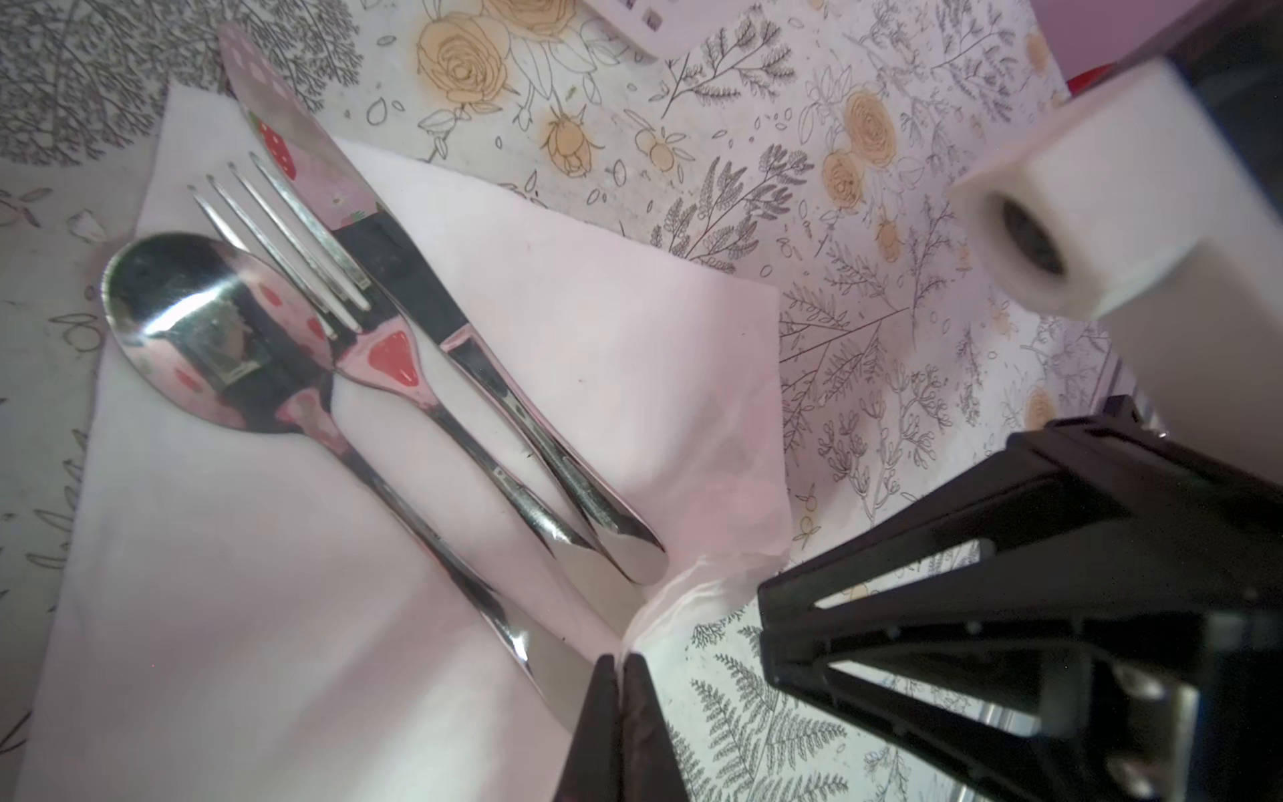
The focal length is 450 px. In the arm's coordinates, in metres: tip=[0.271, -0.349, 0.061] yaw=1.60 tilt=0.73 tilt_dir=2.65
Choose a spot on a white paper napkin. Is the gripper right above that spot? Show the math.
White paper napkin: pixel (590, 361)
Going straight down, the gripper lands at: (553, 619)
Error right in the image ≈ 0.011 m
Error up in the image ≈ 0.077 m
Image right, in the arm's axes = (cos(yaw), sin(yaw)) = (cos(1.60), sin(1.60)) = (-0.029, 1.000)
Image up, in the arm's axes = (-sin(yaw), cos(yaw)) = (-1.000, -0.029)
Move = error right · image right + error up · image up = 0.011 · (-0.029, 1.000) + 0.077 · (-1.000, -0.029) = (-0.077, 0.009) m
Target = tip + move = (0.271, -0.349) + (-0.077, 0.009) = (0.194, -0.340) m
Length of the move = √((-0.077)² + 0.009²) = 0.078 m
Lined up (within 0.02 m)? 0.078 ≥ 0.02, so no
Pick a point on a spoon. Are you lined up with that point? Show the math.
Spoon: pixel (208, 326)
Going straight down, the gripper lands at: (553, 619)
Error right in the image ≈ -0.087 m
Error up in the image ≈ 0.074 m
Image right, in the arm's axes = (cos(yaw), sin(yaw)) = (cos(1.60), sin(1.60)) = (-0.029, 1.000)
Image up, in the arm's axes = (-sin(yaw), cos(yaw)) = (-1.000, -0.029)
Move = error right · image right + error up · image up = -0.087 · (-0.029, 1.000) + 0.074 · (-1.000, -0.029) = (-0.071, -0.089) m
Target = tip + move = (0.271, -0.349) + (-0.071, -0.089) = (0.200, -0.438) m
Length of the move = √((-0.071)² + (-0.089)²) = 0.114 m
Lined up (within 0.02 m)? 0.114 ≥ 0.02, so no
